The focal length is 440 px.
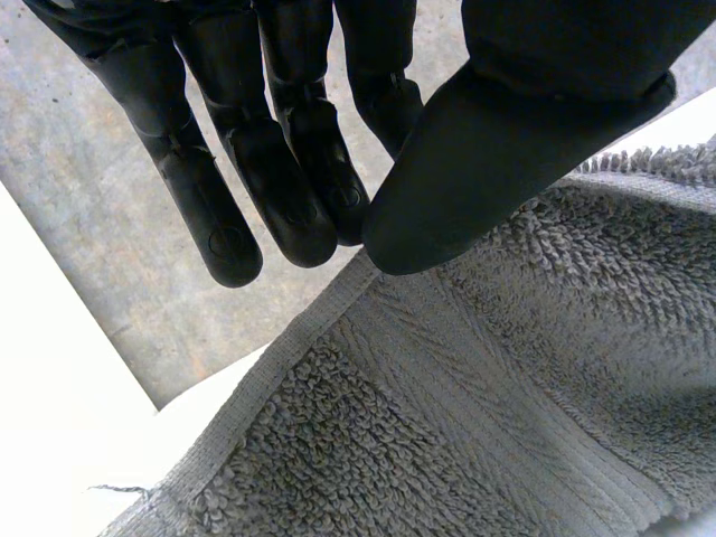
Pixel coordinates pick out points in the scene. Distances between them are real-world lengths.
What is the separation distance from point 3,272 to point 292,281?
0.376 metres

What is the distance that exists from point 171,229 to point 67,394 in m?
0.271

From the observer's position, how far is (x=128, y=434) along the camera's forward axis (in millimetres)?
581

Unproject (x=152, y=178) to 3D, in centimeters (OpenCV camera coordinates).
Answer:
(-31.3, -14.3, 66.4)

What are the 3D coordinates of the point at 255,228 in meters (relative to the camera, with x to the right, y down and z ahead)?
(-0.165, -0.069, 0.700)

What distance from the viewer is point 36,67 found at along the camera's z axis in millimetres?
616

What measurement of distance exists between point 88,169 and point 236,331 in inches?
12.89

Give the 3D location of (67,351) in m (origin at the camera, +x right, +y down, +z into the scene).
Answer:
(-0.375, 0.103, 0.560)

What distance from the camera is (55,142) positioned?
2.073ft

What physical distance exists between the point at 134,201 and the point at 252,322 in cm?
25.8

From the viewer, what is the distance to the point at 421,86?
0.723 metres

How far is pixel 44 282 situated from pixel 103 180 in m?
0.168

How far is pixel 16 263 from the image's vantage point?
0.561 m

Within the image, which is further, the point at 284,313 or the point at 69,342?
the point at 284,313

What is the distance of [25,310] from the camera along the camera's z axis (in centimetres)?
53.2

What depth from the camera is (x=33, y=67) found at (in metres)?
0.615

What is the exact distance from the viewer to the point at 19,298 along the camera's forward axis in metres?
0.532

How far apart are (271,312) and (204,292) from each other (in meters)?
0.110

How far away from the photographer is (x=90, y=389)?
558mm
